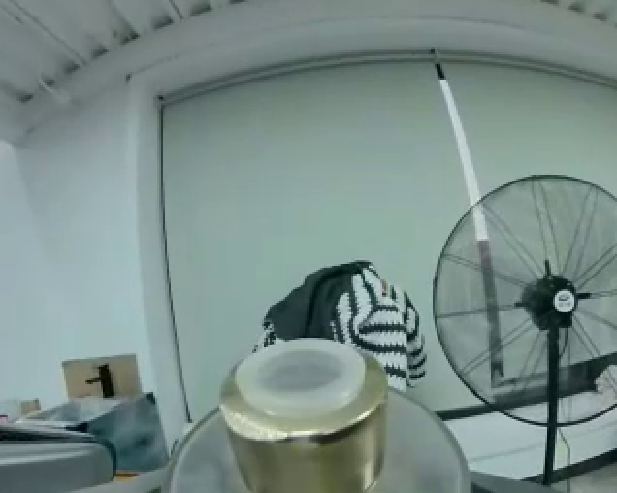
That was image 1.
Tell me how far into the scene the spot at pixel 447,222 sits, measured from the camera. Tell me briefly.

Roughly 1.47 m.

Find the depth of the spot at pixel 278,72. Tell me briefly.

Looks like 1.75 m.

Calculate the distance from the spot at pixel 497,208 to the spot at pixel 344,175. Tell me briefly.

roughly 0.85 m

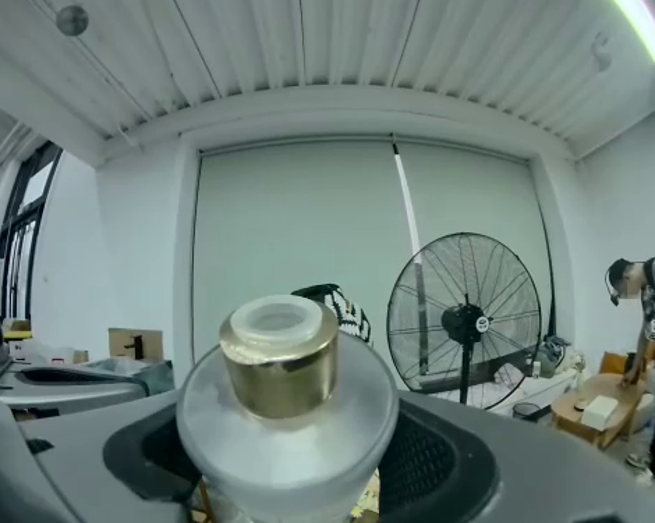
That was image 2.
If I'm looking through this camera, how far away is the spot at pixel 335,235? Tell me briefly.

Depth: 1.55 m.

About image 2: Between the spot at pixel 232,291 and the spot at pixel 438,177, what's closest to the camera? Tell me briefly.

The spot at pixel 232,291 is nearer.

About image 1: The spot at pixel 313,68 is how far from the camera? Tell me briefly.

It's roughly 1.74 m from the lens.

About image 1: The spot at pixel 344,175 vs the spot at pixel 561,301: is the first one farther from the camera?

yes

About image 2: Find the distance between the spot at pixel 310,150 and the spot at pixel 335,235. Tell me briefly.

My estimate is 0.78 m.

